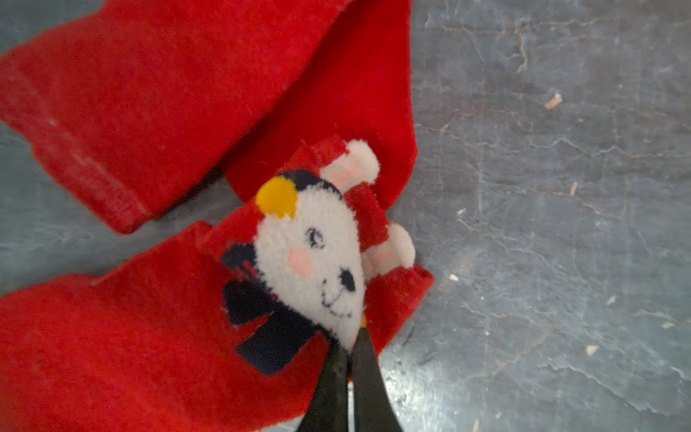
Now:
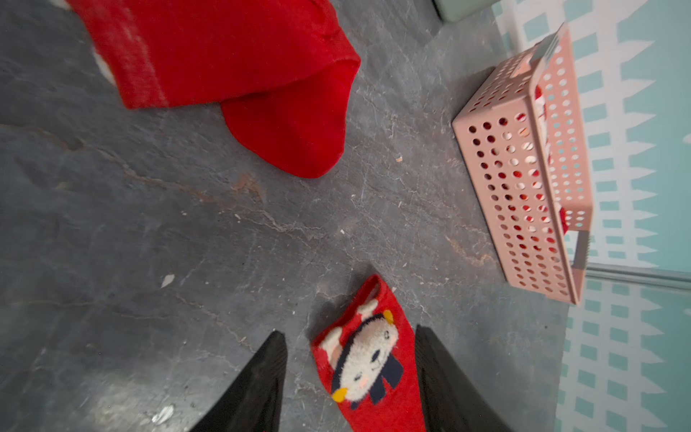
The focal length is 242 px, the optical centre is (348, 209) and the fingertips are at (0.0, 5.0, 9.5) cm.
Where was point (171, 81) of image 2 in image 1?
[142, 186]
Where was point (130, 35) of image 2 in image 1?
[82, 161]
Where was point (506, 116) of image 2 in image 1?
out of view
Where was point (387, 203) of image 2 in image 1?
[541, 199]
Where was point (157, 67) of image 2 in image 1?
[121, 179]
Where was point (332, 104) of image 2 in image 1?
[380, 75]
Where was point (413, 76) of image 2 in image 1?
out of view
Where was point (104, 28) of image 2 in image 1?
[62, 168]
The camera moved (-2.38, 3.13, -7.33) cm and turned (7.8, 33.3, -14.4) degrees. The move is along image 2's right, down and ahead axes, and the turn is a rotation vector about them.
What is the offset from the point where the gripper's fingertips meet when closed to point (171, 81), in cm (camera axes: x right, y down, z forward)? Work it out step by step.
Match in image 1: (142, 186)
Lens distortion: small
Without the rotation = (142, 186) rotated by (-7.8, -33.3, 14.4) degrees = (-394, 48)
Parallax in x = -394 - 171 = -565 px
Pixels from centre = -394 - 348 = -742 px
Depth = (focal length × move right - pixels from centre × move ahead) / parallax = (242 × (-2.38) - (-742) × (-7.33)) / (-565) = (-575.96 - 5438.86) / (-565) = -6014.82 / (-565) = 10.6 cm
Right of the camera ≈ -7.8 cm
Down from the camera ≈ -5.3 cm
From the fingertips = (right, down, depth) - fingertips = (-7.8, -5.3, 10.6) - (0.0, 5.0, 9.5) = (-7.8, -10.3, 1.1) cm
If I closed now, would that point be between the fingertips? no
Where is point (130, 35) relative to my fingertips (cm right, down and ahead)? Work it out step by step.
Match in image 1: (82, 161)
Lens distortion: small
Without the rotation = (82, 161) rotated by (-7.8, -33.3, 14.4) degrees = (-824, -153)
Parallax in x = -824 - 130 = -954 px
Pixels from centre = -824 - 348 = -1172 px
Depth = (focal length × move right - pixels from centre × move ahead) / parallax = (242 × (-2.38) - (-1172) × (-7.33)) / (-954) = (-575.96 - 8590.76) / (-954) = -9166.72 / (-954) = 9.6 cm
Right of the camera ≈ -8.7 cm
Down from the camera ≈ -6.5 cm
From the fingertips = (right, down, depth) - fingertips = (-8.7, -6.5, 9.6) - (0.0, 5.0, 9.5) = (-8.7, -11.5, 0.1) cm
If I closed now, would that point be between the fingertips? no
